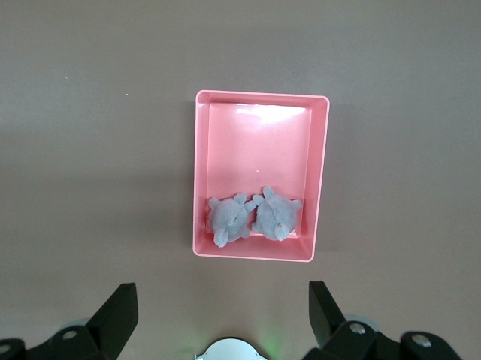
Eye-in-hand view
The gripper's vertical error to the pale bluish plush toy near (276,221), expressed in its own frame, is 7.2 cm down.
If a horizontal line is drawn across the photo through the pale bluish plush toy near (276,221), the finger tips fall below it.
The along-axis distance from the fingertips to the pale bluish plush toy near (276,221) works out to 42.1 cm.
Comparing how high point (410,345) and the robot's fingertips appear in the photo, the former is lower.
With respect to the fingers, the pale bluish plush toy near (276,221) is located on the right.
